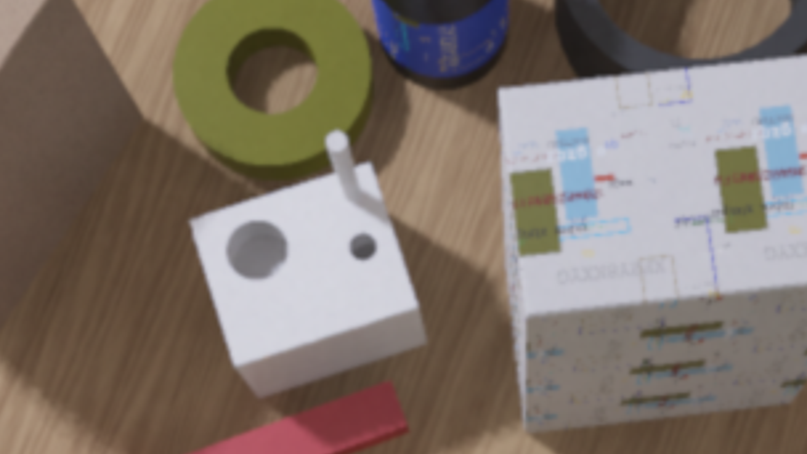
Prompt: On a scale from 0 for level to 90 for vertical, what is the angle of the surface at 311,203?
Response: About 0°.

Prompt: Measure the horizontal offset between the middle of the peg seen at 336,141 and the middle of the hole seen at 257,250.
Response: About 1.4 inches.

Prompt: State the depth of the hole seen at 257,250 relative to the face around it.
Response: About 0.7 inches.

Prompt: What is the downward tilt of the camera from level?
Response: About 74°.

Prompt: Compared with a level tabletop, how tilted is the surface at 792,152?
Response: About 0°.

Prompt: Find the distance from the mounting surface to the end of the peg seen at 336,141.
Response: About 2.2 inches.

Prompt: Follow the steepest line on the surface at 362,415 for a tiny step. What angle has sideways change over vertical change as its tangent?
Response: About 90°.

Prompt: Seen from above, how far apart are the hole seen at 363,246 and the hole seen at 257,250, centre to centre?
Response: About 1.4 inches.

